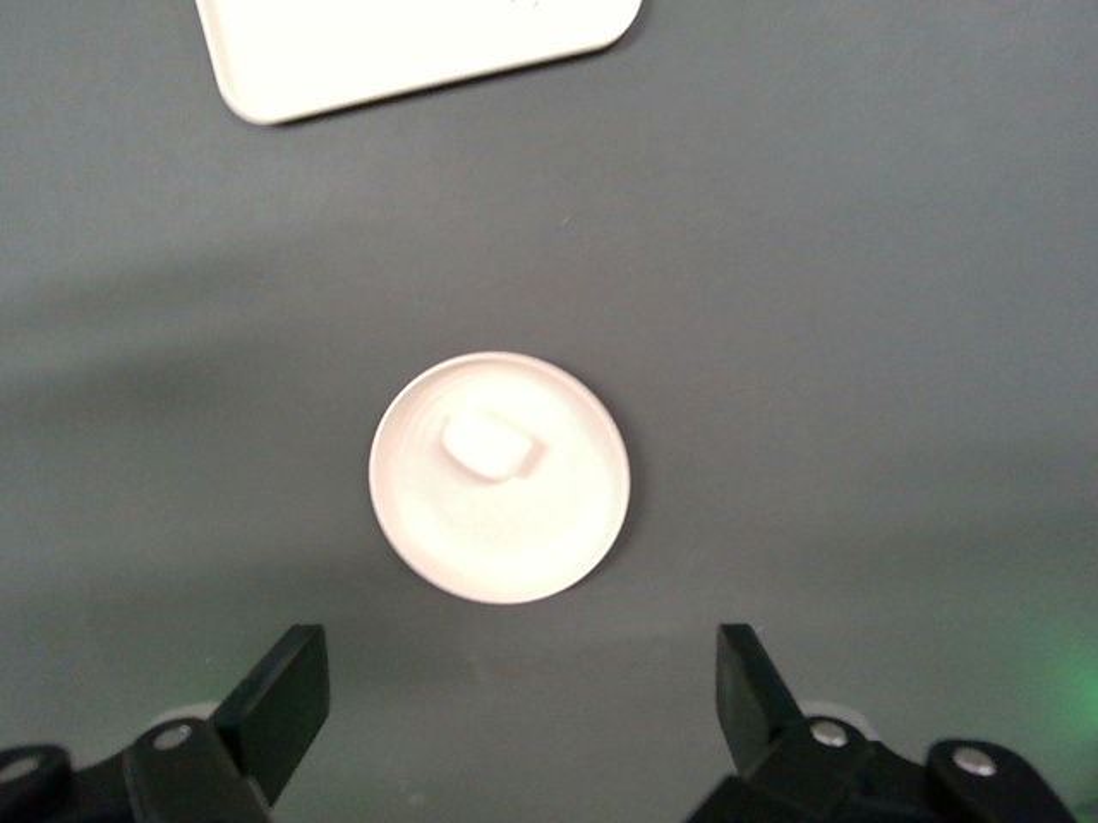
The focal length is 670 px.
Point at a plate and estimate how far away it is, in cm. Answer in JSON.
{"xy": [412, 515], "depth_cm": 52.4}
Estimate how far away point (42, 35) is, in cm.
48.2
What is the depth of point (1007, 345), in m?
0.479
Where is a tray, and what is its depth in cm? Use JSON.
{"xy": [393, 52], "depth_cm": 46.4}
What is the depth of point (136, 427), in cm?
54.0
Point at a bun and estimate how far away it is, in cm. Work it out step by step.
Location: (491, 446)
Endpoints: (444, 421), (522, 468)
Span in pixels = sqrt((522 - 444)**2 + (468 - 421)**2) = 91 px
Actual span ~ 6.7 cm
Depth = focal length * actual span / span in pixels = 670 * 6.7 / 91 = 49.3 cm
